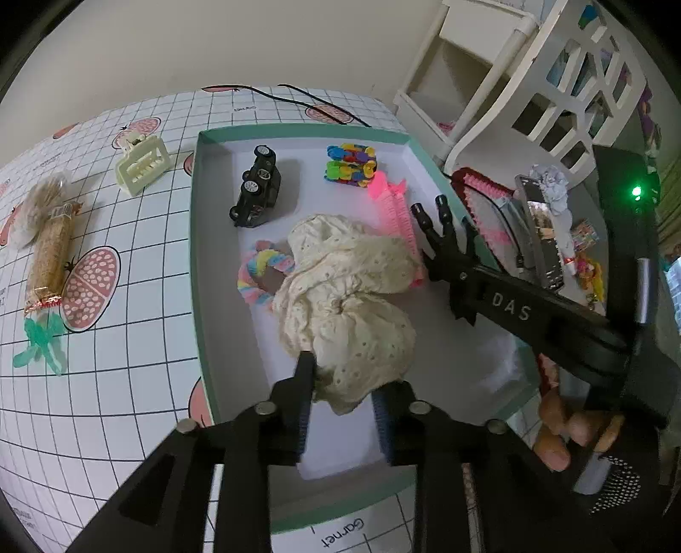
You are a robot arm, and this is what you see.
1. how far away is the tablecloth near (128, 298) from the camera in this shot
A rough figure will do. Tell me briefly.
14 centimeters from the camera.
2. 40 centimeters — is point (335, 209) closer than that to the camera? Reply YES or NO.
YES
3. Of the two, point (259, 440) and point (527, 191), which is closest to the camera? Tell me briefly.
Point (259, 440) is in front.
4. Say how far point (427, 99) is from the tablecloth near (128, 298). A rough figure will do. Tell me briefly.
About 64 centimeters, straight-line.
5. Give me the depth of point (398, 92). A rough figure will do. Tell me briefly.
I'd estimate 42 centimeters.
